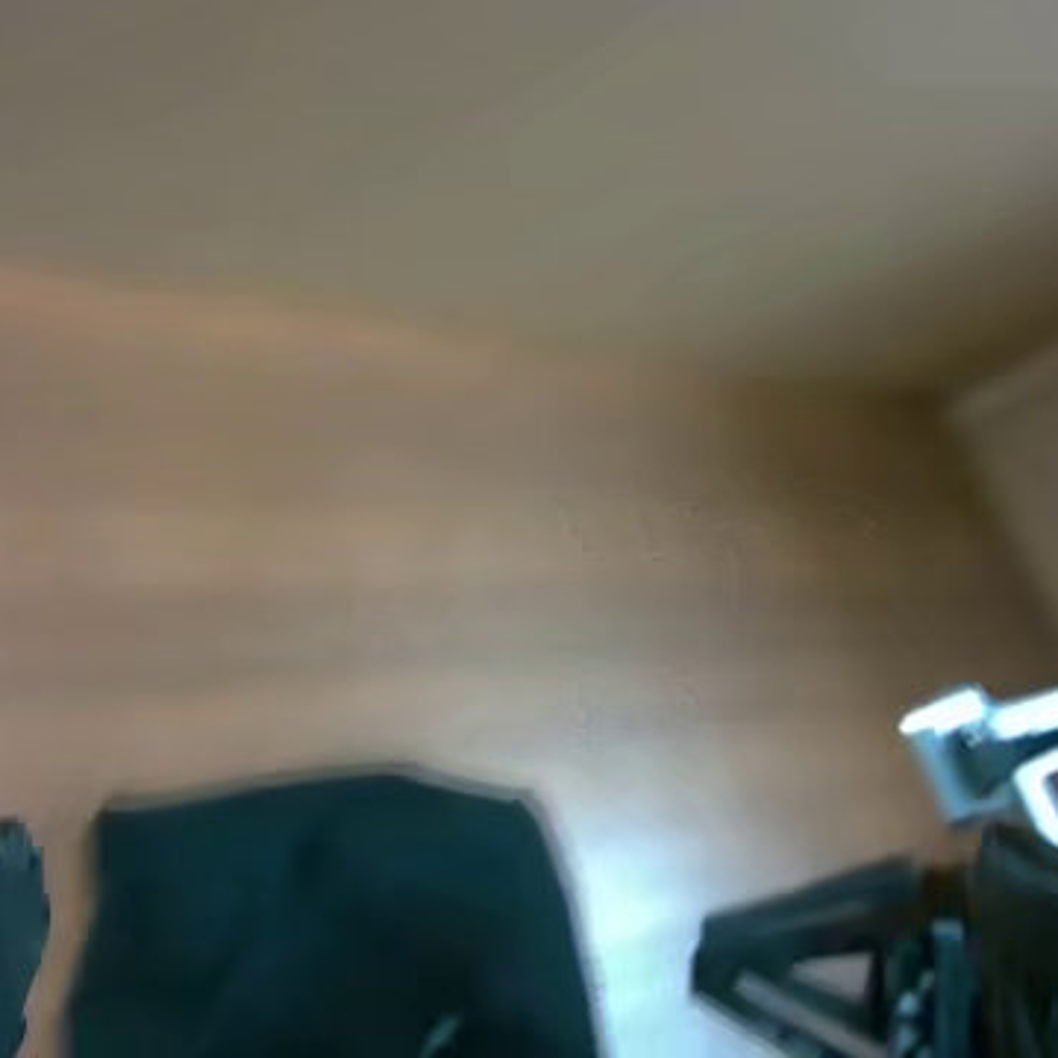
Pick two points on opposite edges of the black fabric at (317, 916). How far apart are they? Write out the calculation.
Physical size ≈ 21.3 cm
Edges: (95, 916), (568, 916)
Apparent size = 568 − 95 = 473 px
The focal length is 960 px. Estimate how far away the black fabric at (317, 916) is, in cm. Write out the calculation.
Depth = focal length × physical size / apparent size = 960 × 21.3 / 473 = 43.2 cm
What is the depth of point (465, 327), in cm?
63.1
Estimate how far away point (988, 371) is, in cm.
89.1
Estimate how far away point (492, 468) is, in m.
0.58
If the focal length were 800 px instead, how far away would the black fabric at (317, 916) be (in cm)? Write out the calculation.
Depth = focal length × physical size / apparent size = 800 × 21.3 / 473 = 36.0 cm
